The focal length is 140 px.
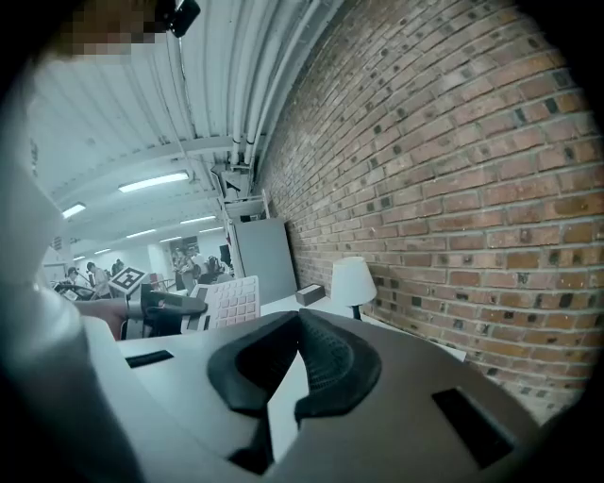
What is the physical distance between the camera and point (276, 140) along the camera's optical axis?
1406 millimetres

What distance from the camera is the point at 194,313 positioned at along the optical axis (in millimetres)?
204

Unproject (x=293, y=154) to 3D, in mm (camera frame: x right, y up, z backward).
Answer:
(-56, 732, -1112)

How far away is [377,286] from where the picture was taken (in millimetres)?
631

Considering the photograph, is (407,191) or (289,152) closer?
(407,191)

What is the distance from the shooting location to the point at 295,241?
1442mm

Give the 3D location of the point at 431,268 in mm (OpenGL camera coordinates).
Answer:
(459, -100, -391)

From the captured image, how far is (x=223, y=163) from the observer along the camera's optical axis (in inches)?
89.70

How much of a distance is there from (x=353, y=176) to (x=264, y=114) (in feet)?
3.801

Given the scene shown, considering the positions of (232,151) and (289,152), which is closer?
(289,152)

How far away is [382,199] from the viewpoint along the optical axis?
528 mm

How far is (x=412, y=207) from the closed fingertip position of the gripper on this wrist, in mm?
540

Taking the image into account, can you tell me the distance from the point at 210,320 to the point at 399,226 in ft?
2.092

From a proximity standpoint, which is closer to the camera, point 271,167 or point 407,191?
point 407,191

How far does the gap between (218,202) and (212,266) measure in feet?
5.984

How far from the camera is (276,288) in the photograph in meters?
1.377

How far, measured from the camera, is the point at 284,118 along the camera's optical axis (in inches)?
44.31

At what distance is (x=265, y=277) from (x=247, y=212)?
1.337 m

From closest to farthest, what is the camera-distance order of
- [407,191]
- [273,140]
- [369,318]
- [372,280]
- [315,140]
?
[407,191] → [372,280] → [369,318] → [315,140] → [273,140]

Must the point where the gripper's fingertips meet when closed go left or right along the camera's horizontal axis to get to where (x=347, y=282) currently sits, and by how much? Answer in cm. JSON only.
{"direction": "right", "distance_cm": 20.4}

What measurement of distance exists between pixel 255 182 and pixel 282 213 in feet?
5.584

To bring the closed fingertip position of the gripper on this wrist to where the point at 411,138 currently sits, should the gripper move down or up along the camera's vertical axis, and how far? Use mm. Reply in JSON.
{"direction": "up", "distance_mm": 401}

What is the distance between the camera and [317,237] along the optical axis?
105.3 centimetres

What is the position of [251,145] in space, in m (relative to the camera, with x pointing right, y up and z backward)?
(-0.611, 1.176, -1.544)

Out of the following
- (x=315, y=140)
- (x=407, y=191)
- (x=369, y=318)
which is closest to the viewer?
(x=407, y=191)

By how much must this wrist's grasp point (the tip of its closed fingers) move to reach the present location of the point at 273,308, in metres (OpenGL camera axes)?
(-0.207, -0.490, -0.940)

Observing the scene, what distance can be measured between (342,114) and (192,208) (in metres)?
4.310
